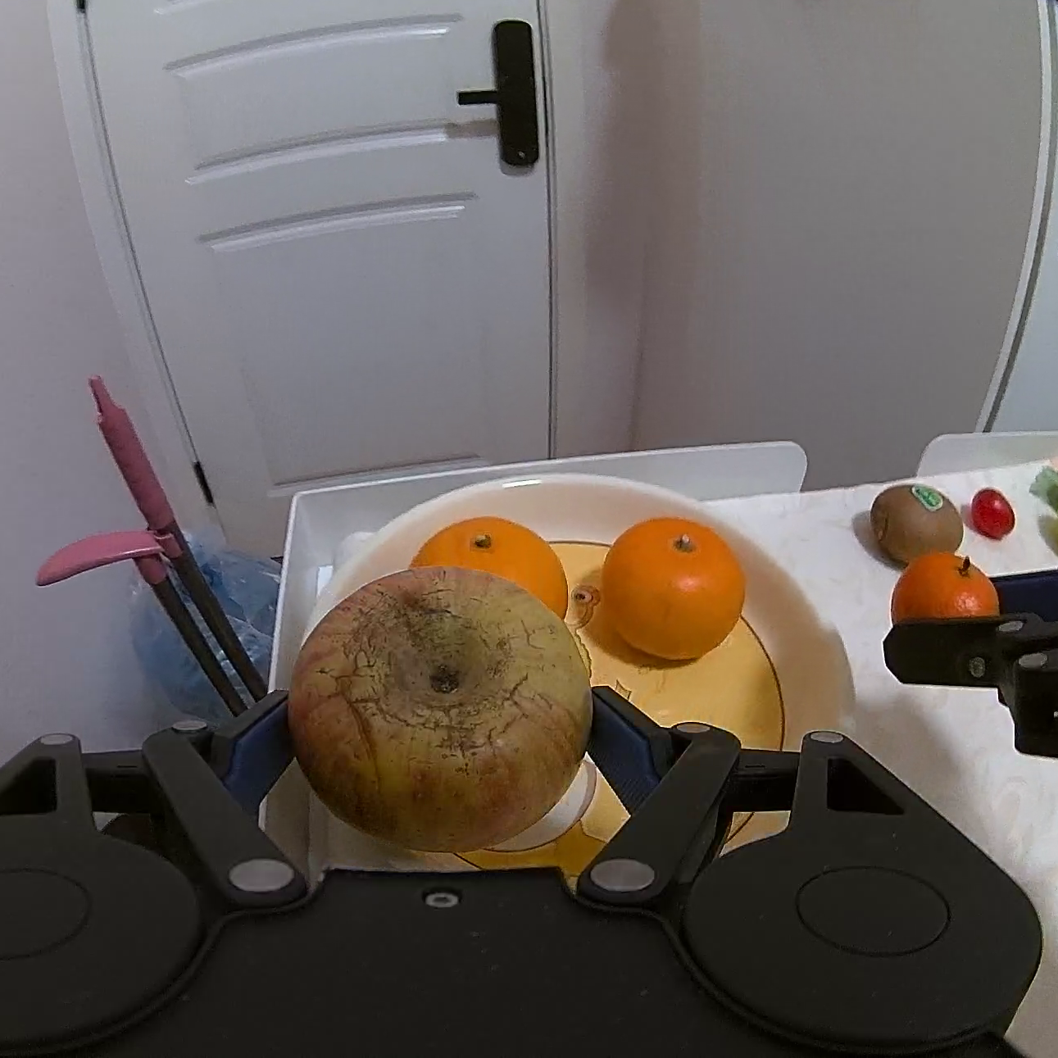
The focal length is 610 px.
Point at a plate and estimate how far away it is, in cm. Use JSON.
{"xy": [762, 628], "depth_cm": 22.5}
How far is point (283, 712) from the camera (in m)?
0.129
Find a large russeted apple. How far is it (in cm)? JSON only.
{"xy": [441, 706], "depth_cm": 11.8}
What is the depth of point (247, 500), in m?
1.278
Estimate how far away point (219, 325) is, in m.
1.006
